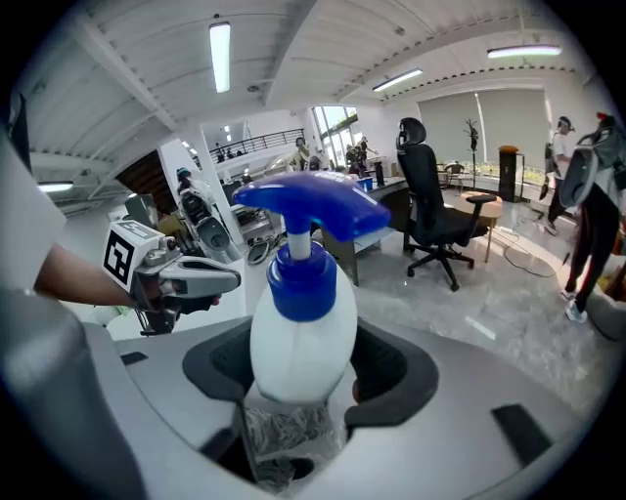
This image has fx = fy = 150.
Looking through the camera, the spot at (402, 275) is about 46 inches away.
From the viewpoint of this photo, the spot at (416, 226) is 37 inches away.
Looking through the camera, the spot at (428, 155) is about 23 inches away.
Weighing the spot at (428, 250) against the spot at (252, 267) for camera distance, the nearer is the spot at (428, 250).
